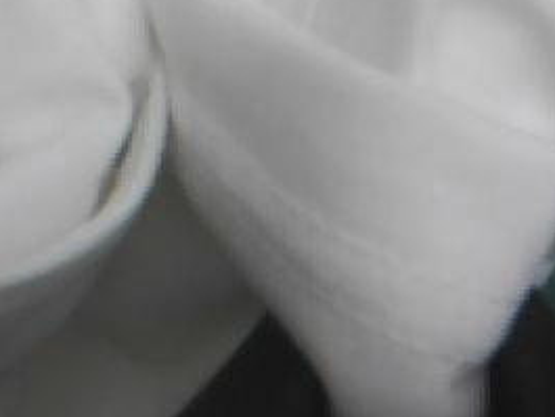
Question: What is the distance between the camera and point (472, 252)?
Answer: 0.09 meters.

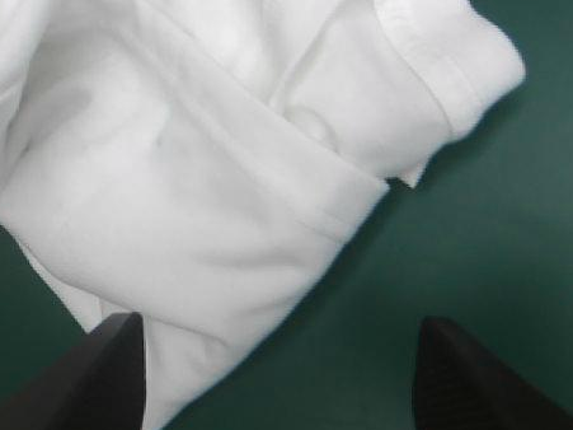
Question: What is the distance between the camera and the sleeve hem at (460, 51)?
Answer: 0.17 meters.

